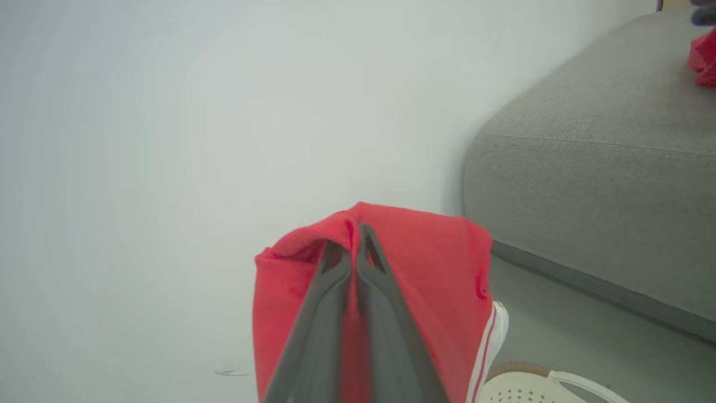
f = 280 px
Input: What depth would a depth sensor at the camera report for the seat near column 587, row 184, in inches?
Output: 14.4
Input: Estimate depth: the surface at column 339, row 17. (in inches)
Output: 13.5
